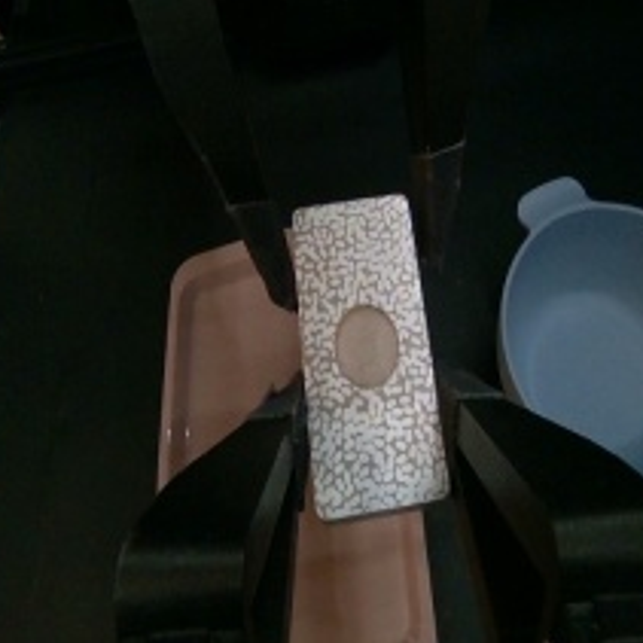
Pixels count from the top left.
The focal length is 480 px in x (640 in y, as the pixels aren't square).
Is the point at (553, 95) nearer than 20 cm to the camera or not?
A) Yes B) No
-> B) No
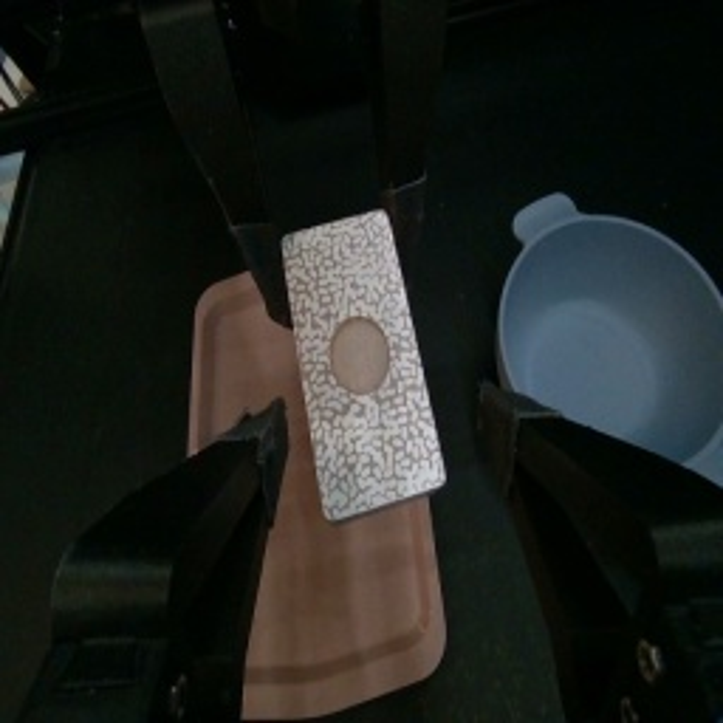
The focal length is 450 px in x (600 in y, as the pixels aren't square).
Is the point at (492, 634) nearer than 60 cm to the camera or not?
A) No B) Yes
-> B) Yes
